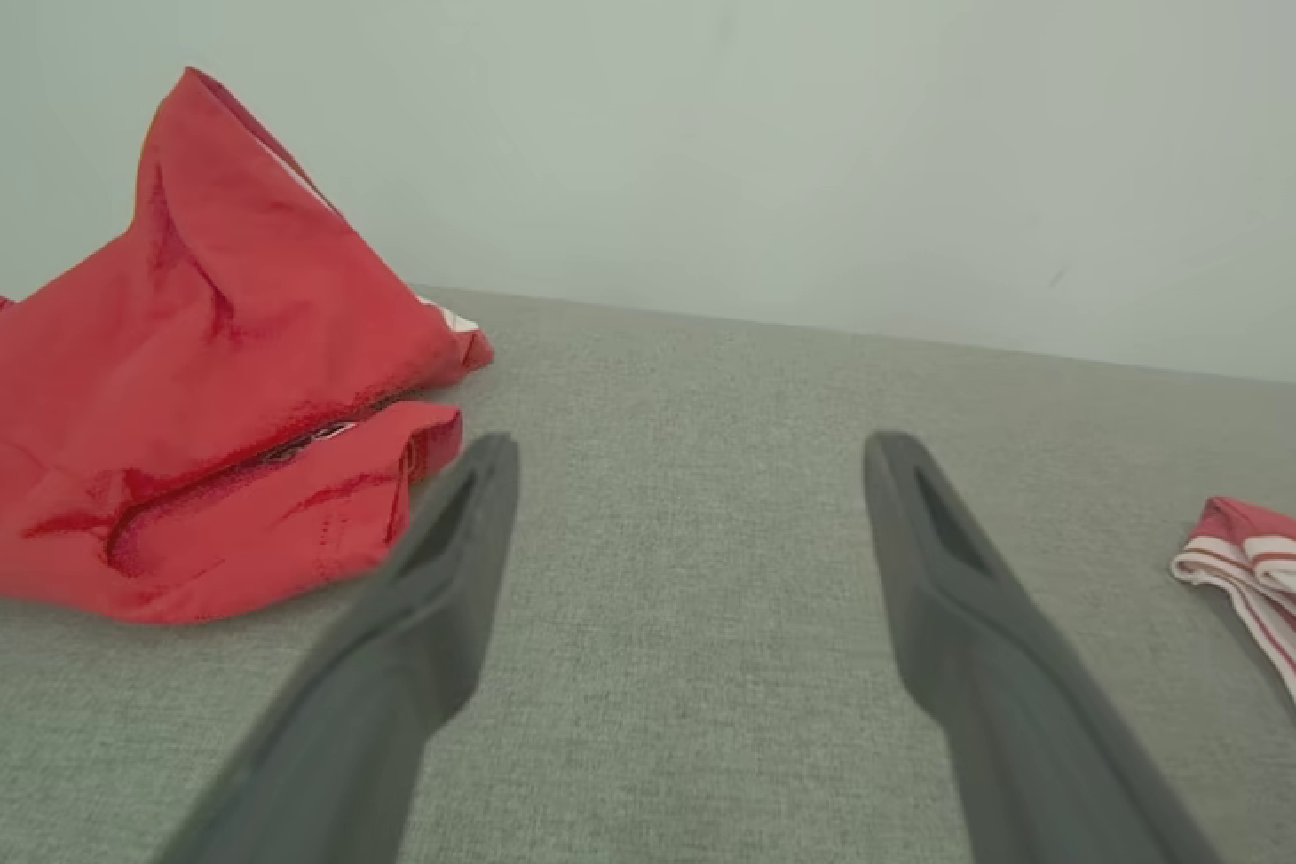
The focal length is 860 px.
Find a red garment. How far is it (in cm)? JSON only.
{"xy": [77, 463], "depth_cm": 23.8}
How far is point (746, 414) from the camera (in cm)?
36.1
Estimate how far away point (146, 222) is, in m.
0.311
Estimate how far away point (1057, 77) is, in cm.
56.4
